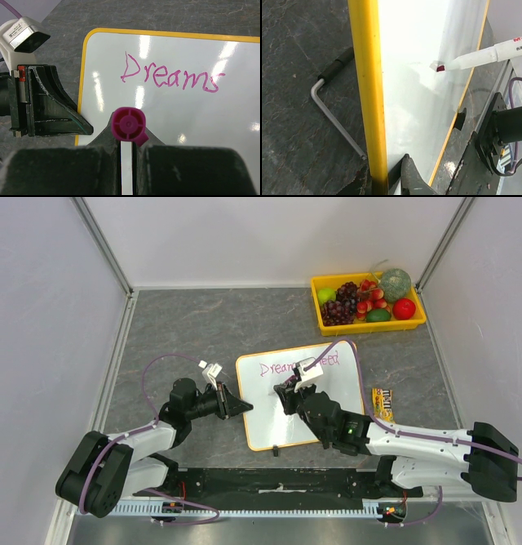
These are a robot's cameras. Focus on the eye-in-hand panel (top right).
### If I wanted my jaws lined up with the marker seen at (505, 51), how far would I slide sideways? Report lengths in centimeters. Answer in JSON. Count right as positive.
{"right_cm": 7}

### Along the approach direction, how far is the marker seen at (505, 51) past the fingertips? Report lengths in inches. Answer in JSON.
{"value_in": 2}

